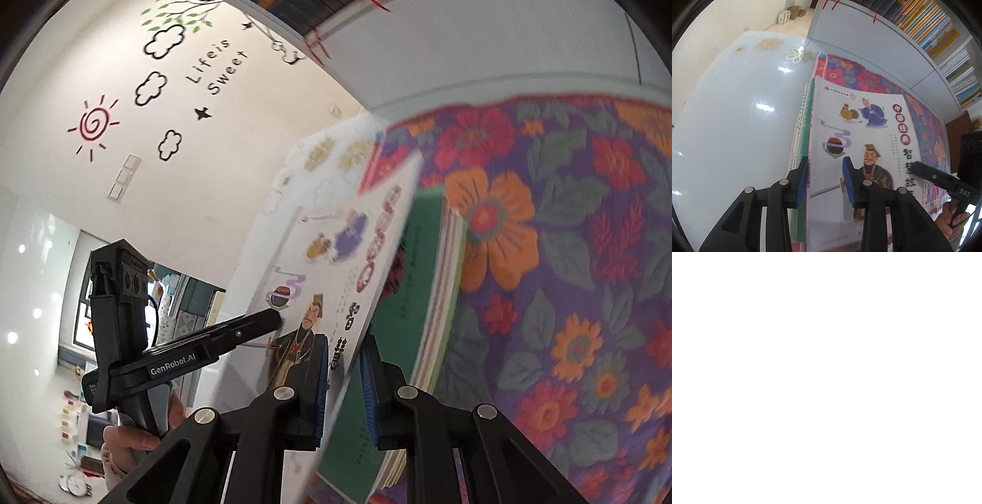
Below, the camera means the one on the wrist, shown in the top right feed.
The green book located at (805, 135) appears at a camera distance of 13.0 centimetres.
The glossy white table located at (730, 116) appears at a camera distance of 17.6 centimetres.
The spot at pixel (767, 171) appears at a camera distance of 16.9 centimetres.
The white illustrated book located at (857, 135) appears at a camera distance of 15.6 centimetres.
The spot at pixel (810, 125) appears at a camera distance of 13.7 centimetres.
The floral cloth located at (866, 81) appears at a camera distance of 30.1 centimetres.
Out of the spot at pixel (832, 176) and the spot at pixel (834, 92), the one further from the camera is the spot at pixel (834, 92).
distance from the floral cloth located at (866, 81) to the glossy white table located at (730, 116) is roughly 34.0 centimetres
